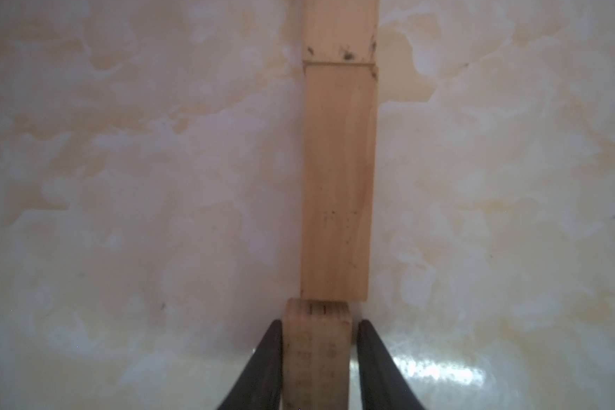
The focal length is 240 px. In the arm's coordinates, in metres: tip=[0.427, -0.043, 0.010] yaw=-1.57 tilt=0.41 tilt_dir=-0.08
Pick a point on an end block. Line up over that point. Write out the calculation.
End block: at (317, 353)
Going straight down, the gripper lands at: (322, 331)
Offset right in the picture ≈ -0.002 m
Offset up in the picture ≈ 0.003 m
Picture right, in the arm's axes = (cos(yaw), sin(yaw)) = (cos(-1.57), sin(-1.57)) = (0.001, -1.000)
Picture up, in the arm's axes = (-sin(yaw), cos(yaw)) = (1.000, 0.001)
Move = offset right × picture right + offset up × picture up = -0.002 × (0.001, -1.000) + 0.003 × (1.000, 0.001) = (0.003, 0.002) m
Goal = tip + move = (0.427, -0.043) + (0.003, 0.002) = (0.430, -0.041) m
Distance to move = √(0.003² + 0.002²) = 0.004 m
Lined up before the move (within 0.02 m)? 0.004 < 0.02, so yes
